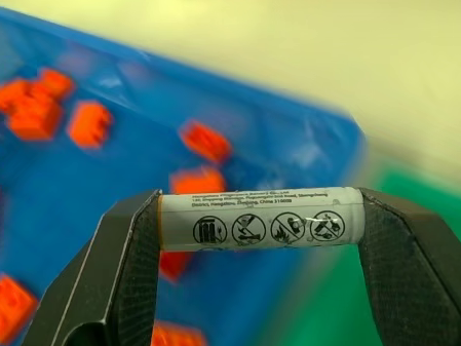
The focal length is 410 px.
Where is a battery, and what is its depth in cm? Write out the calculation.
Location: (260, 218)
Endpoints: (161, 224), (364, 215)
Span in the image = √((364 − 161)² + (224 − 215)²) = 203 px
True span ≈ 4.7 cm
Distance from the camera = focal length × true span / span in the image = 410 × 4.7 / 203 = 9.5 cm
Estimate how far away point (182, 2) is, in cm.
35.9
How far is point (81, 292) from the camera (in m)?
0.064
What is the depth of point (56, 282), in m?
0.066
